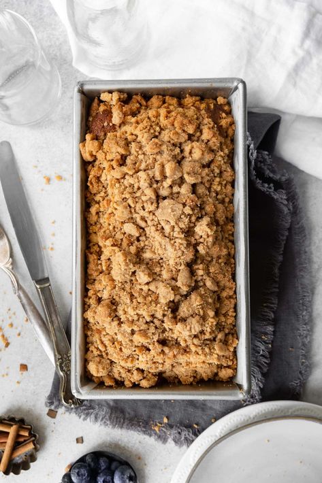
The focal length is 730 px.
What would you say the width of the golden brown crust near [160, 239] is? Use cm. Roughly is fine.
I'd say 11 cm.
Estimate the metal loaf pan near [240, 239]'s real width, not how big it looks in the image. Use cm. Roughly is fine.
Somewhere near 13 cm.
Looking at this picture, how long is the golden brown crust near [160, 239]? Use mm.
It's about 208 mm long.
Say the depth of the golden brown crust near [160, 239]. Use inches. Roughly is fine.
I'd estimate 21 in.
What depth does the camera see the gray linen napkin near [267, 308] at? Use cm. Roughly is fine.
62 cm.
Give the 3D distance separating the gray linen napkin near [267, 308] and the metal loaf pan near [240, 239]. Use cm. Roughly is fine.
Straight line: 10 cm.
